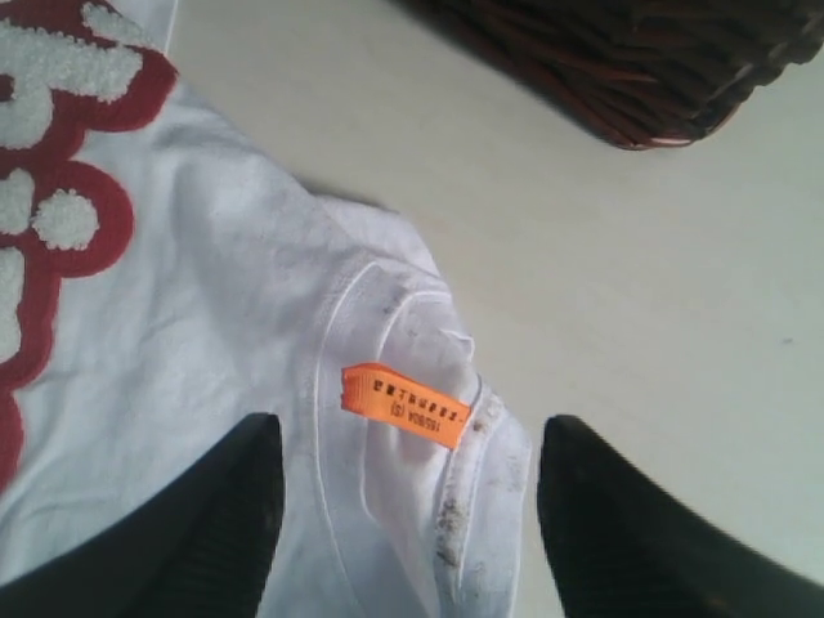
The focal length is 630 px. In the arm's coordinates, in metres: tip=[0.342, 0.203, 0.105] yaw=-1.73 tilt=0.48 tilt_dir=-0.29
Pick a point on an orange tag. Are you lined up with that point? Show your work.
Orange tag: at (379, 393)
Spot straight below the gripper: (391, 420)
Error right in the image: about -0.005 m
Error up in the image: about 0.009 m
Image right, in the arm's axes = (cos(yaw), sin(yaw)) = (cos(-1.73), sin(-1.73)) = (-0.159, -0.987)
Image up, in the arm's axes = (-sin(yaw), cos(yaw)) = (0.987, -0.159)
Move = error right * image right + error up * image up = -0.005 * (-0.159, -0.987) + 0.009 * (0.987, -0.159) = (0.010, 0.004) m
New position = tip + move = (0.342, 0.203) + (0.010, 0.004) = (0.352, 0.207) m
Length of the move = sqrt(0.010^2 + 0.004^2) = 0.011 m
Lined up (within 0.02 m)? 0.011 < 0.02, so yes
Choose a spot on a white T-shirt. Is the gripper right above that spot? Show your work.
White T-shirt: at (250, 289)
Spot straight below the gripper: (391, 420)
Error right in the image: about -0.053 m
Error up in the image: about 0.046 m
Image right, in the arm's axes = (cos(yaw), sin(yaw)) = (cos(-1.73), sin(-1.73)) = (-0.159, -0.987)
Image up, in the arm's axes = (-sin(yaw), cos(yaw)) = (0.987, -0.159)
Move = error right * image right + error up * image up = -0.053 * (-0.159, -0.987) + 0.046 * (0.987, -0.159) = (0.054, 0.045) m
New position = tip + move = (0.342, 0.203) + (0.054, 0.045) = (0.396, 0.248) m
Length of the move = sqrt(0.054^2 + 0.045^2) = 0.070 m
Lined up (within 0.02 m)? 0.070 >= 0.02, so no
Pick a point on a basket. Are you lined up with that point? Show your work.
Basket: at (653, 74)
Spot straight below the gripper: (391, 420)
Error right in the image: about 0.085 m
Error up in the image: about 0.116 m
Image right, in the arm's axes = (cos(yaw), sin(yaw)) = (cos(-1.73), sin(-1.73)) = (-0.159, -0.987)
Image up, in the arm's axes = (-sin(yaw), cos(yaw)) = (0.987, -0.159)
Move = error right * image right + error up * image up = 0.085 * (-0.159, -0.987) + 0.116 * (0.987, -0.159) = (0.101, -0.102) m
New position = tip + move = (0.342, 0.203) + (0.101, -0.102) = (0.443, 0.101) m
Length of the move = sqrt(0.101^2 + (-0.102)^2) = 0.144 m
Lined up (within 0.02 m)? 0.144 >= 0.02, so no
